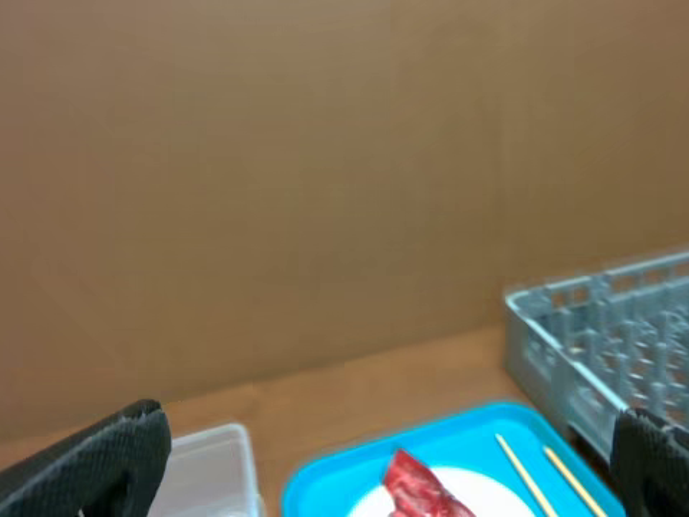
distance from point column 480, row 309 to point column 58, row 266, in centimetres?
About 58.7 centimetres
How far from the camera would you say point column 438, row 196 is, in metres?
About 0.653 metres
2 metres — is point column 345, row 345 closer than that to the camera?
Yes
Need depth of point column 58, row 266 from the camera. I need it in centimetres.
About 61.0 centimetres
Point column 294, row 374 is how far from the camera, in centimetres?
About 71.6 centimetres
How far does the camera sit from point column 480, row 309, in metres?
About 0.733 metres
